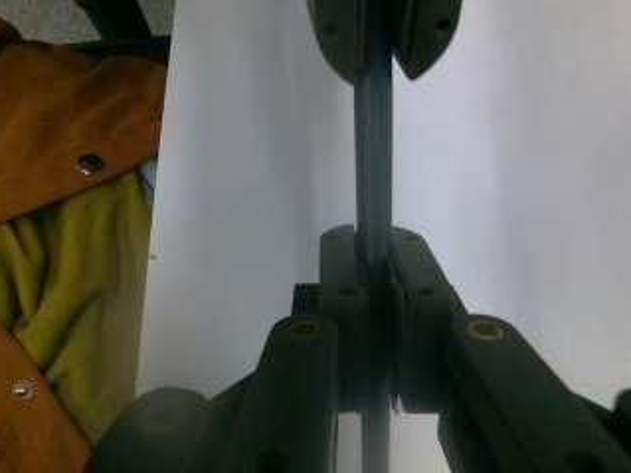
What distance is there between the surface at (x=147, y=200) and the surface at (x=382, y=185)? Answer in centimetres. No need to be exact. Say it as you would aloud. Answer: Twenty-three centimetres
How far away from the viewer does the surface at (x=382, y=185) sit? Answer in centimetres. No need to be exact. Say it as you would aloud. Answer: Eight centimetres
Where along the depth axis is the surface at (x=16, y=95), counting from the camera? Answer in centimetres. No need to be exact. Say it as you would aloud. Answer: Twenty-six centimetres
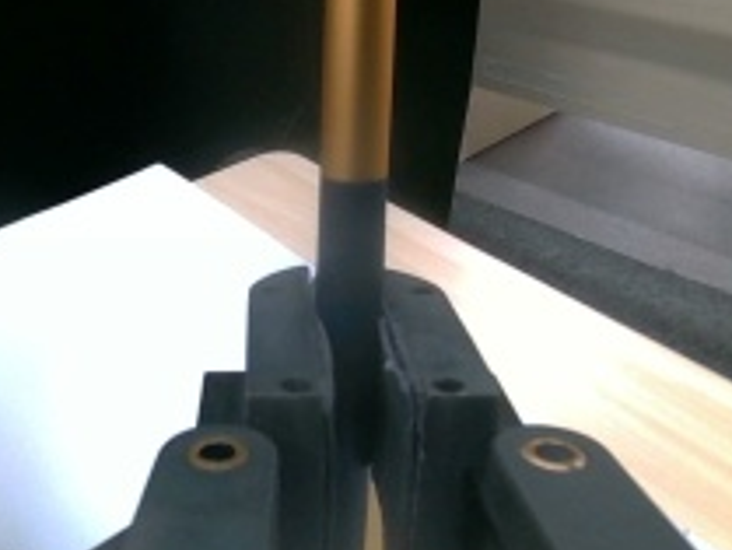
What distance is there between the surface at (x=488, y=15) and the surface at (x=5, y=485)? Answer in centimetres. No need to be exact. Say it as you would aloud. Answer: One hundred forty-four centimetres
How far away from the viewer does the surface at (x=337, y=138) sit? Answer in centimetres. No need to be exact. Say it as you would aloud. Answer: Nine centimetres
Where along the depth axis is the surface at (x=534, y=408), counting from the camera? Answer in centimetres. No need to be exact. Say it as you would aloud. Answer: Thirty-five centimetres
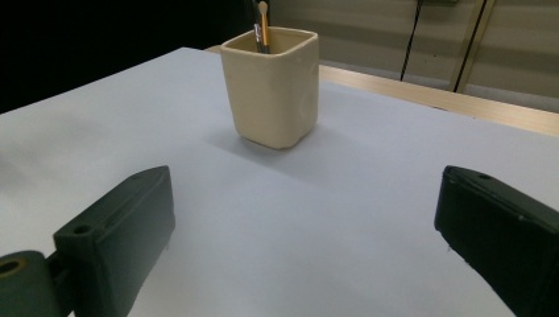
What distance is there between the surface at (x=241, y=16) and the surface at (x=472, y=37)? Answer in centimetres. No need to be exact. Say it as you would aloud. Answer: Ninety-six centimetres
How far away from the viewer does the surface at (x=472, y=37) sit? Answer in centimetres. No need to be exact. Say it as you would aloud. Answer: One hundred seventeen centimetres
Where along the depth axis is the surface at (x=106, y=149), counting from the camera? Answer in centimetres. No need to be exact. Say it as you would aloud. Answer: Thirty-five centimetres
